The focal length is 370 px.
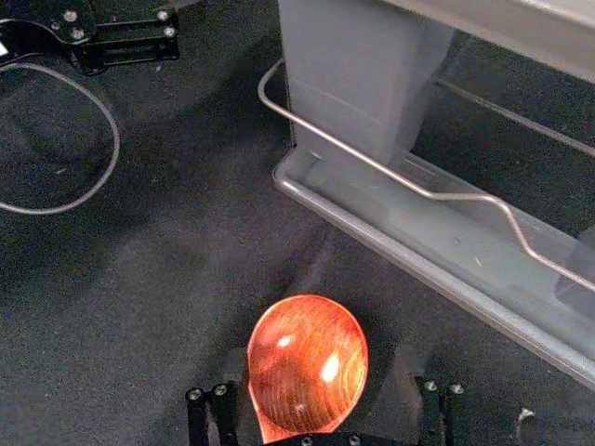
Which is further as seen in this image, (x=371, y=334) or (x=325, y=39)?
(x=371, y=334)

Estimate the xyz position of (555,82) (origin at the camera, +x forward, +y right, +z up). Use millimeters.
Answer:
(286, 204, 112)

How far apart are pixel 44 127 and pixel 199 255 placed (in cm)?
17.7

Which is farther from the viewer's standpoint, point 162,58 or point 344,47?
point 162,58

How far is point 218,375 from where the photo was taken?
207 millimetres

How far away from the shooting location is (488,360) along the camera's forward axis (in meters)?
0.197

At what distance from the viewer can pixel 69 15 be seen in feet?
0.544

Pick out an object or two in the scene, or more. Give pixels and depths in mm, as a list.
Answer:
- spoon [309,357]: 182 mm

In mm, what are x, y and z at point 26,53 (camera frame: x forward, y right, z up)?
(173, -129, 81)

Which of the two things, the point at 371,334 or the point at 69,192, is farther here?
the point at 69,192

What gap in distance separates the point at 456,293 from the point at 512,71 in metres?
0.207

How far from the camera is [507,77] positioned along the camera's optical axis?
0.957ft

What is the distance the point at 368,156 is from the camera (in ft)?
0.598

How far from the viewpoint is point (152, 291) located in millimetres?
228

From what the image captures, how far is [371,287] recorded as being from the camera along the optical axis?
0.217m

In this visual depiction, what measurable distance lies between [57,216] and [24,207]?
0.029 metres

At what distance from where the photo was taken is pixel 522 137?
26.0 centimetres

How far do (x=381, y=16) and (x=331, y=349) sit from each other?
145 mm
